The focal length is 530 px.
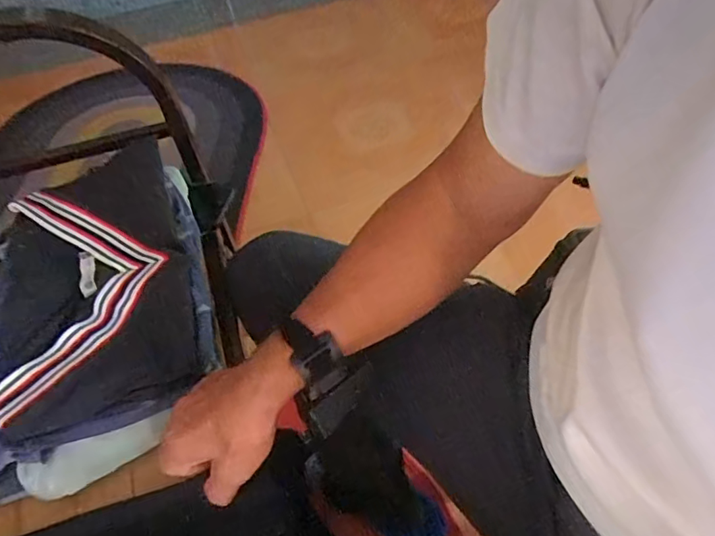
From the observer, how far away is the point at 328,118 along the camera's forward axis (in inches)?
60.95

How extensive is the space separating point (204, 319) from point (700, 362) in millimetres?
421

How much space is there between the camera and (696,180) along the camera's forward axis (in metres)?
0.222

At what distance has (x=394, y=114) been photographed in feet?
5.442

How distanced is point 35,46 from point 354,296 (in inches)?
17.82

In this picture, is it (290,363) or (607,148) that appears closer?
(607,148)

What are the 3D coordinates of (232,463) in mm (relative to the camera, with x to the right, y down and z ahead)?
(-96, 151, 408)

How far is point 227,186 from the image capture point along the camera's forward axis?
1355mm

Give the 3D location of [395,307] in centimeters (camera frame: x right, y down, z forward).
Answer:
(3.0, 3.1, 41.5)

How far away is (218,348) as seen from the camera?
514mm

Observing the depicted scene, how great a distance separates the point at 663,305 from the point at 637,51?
12.2cm

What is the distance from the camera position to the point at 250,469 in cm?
41.4

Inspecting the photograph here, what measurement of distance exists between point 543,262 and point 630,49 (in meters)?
0.338

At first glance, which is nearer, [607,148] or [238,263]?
[607,148]

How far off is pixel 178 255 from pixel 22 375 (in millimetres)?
179

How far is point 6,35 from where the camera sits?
1.773 ft

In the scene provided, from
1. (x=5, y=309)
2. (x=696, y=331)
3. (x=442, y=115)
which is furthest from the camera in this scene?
(x=442, y=115)

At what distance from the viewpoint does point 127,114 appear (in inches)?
25.80

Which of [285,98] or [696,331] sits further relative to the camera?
[285,98]

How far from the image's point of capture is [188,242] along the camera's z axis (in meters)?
0.589

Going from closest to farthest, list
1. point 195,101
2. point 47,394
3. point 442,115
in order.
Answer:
1. point 47,394
2. point 195,101
3. point 442,115

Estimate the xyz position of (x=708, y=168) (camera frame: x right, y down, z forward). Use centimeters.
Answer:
(14.6, -4.1, 21.5)

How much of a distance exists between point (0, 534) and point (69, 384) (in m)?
0.134
